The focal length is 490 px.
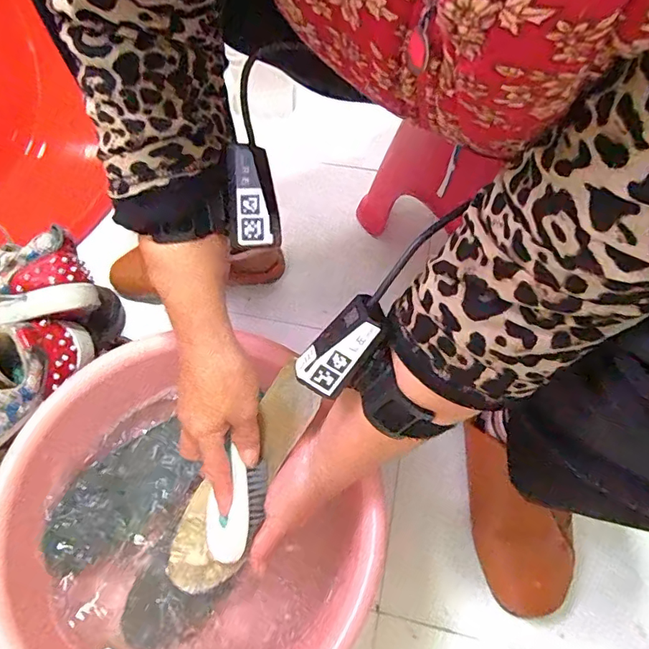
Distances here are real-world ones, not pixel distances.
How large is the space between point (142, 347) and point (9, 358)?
151 mm

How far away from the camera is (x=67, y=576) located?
1.392 feet

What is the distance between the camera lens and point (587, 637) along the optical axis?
0.479 m

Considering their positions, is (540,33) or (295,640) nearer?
(540,33)

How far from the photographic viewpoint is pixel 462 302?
26.7 centimetres

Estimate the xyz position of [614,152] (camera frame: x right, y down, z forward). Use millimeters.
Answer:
(99, -59, 176)

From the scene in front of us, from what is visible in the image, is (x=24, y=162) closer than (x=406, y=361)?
No

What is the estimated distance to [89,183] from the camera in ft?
2.819

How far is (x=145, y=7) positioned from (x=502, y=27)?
8.29 inches

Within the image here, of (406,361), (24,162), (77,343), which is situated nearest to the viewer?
(406,361)

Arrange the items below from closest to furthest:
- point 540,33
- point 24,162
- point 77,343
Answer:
point 540,33, point 77,343, point 24,162

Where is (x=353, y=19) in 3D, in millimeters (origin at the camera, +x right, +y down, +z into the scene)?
(12, -133, 218)

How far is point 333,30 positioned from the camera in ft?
0.776

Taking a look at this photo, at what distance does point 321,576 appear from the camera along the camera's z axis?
44.3 cm

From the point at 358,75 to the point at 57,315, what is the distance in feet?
1.252

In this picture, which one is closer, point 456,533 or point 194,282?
point 194,282

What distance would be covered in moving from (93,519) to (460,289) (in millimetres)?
407

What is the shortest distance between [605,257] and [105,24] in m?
0.276

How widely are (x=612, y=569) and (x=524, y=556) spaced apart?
0.117m

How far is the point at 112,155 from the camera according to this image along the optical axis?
0.300 m

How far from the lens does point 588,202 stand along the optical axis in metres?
0.187

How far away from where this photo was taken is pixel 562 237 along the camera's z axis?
0.202 metres

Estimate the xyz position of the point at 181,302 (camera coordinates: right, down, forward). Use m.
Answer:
(-0.100, -0.015, 0.333)
